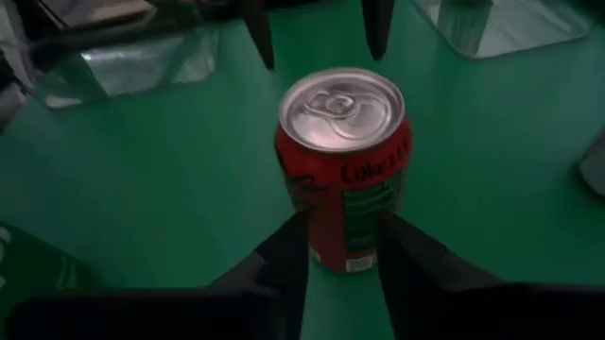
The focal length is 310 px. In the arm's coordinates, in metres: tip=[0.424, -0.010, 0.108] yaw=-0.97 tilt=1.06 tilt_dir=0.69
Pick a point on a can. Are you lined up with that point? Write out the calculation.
Can: pixel (345, 170)
Going straight down, the gripper lands at: (351, 311)
Error right in the image ~ 0.006 m
Error up in the image ~ 0.025 m
Image right, in the arm's axes = (cos(yaw), sin(yaw)) = (cos(-0.97), sin(-0.97)) = (0.565, -0.825)
Image up, in the arm's axes = (-sin(yaw), cos(yaw)) = (0.825, 0.565)
Move = error right * image right + error up * image up = 0.006 * (0.565, -0.825) + 0.025 * (0.825, 0.565) = (0.024, 0.009) m
New position = tip + move = (0.424, -0.010) + (0.024, 0.009) = (0.448, -0.001) m
Distance to move = sqrt(0.024**2 + 0.009**2) = 0.026 m
Lined up (within 0.02 m)? 0.026 >= 0.02, so no
